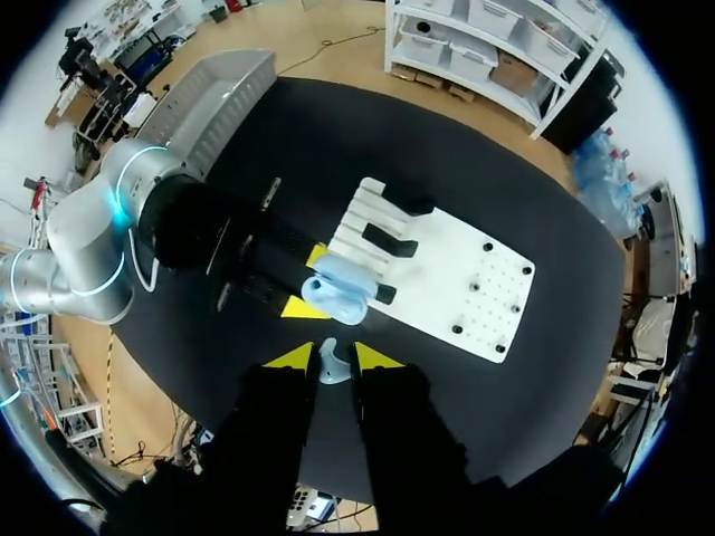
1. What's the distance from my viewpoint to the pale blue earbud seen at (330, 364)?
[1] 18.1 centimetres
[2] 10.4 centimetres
[2]
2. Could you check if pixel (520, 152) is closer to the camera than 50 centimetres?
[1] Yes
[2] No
[2]
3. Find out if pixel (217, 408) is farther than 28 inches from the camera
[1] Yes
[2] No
[2]
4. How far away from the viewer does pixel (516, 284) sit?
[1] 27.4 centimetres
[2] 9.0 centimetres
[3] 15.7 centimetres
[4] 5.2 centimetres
[1]
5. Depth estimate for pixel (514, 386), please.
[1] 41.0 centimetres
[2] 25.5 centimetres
[2]
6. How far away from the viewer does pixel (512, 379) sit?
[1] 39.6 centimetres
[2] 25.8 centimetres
[2]
